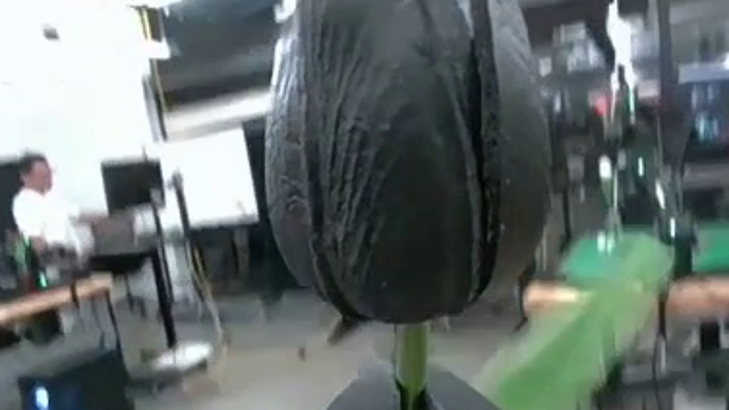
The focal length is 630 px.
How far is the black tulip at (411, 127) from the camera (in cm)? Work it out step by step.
Real size ≈ 3.7 cm
Edge pixels: (267, 127), (548, 127)
Apparent size = 548 - 267 = 281 px
Depth = focal length × real size / apparent size = 630 × 3.7 / 281 = 8.3 cm
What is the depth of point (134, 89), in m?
4.728
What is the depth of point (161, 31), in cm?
484.6
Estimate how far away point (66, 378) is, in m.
3.138
